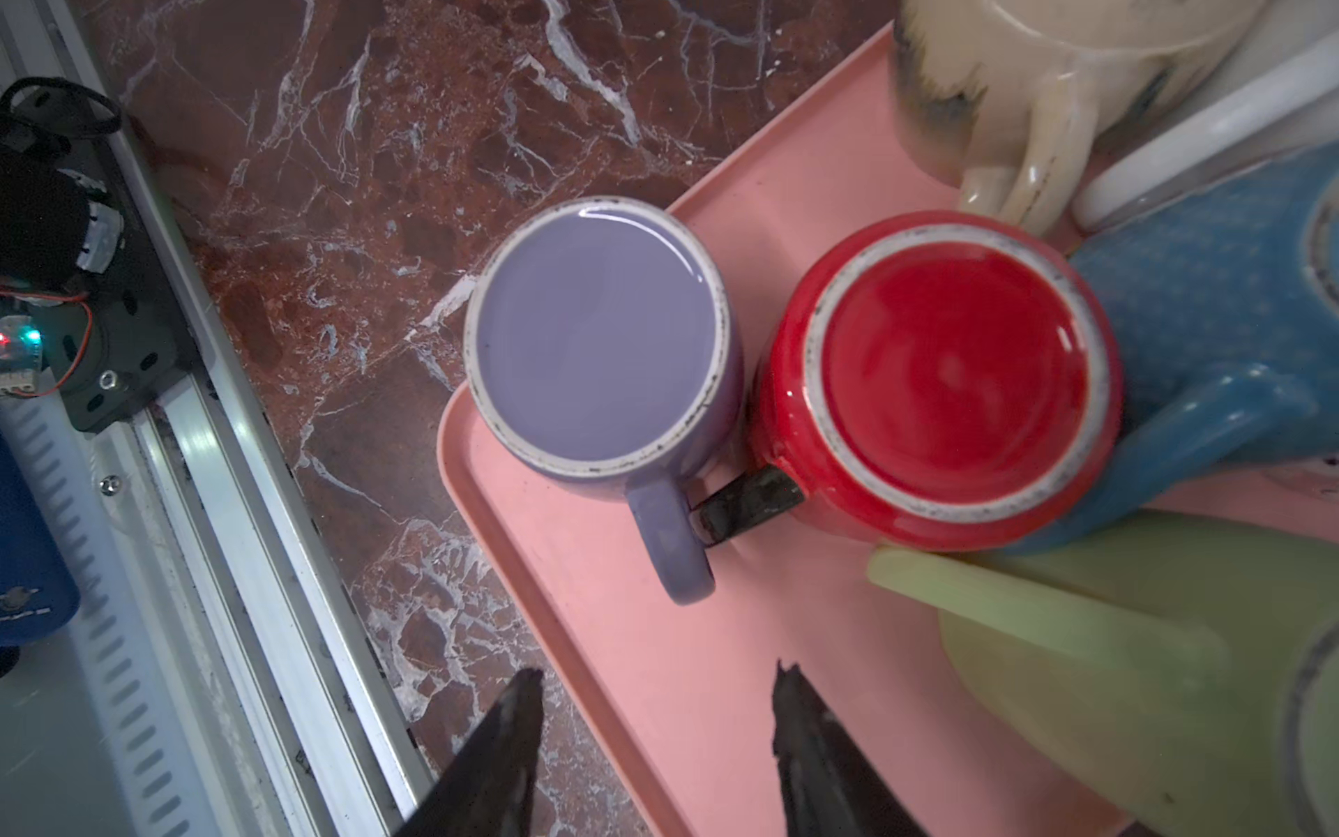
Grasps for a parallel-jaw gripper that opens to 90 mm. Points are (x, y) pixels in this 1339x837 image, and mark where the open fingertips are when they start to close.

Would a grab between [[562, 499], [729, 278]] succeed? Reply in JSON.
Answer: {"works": true}

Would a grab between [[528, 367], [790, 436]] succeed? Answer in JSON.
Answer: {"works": false, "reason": "finger_hits_object"}

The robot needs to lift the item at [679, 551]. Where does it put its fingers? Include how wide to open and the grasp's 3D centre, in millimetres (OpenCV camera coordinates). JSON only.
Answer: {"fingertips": [[556, 504], [749, 296]], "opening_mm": 90, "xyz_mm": [0, -7, 155]}

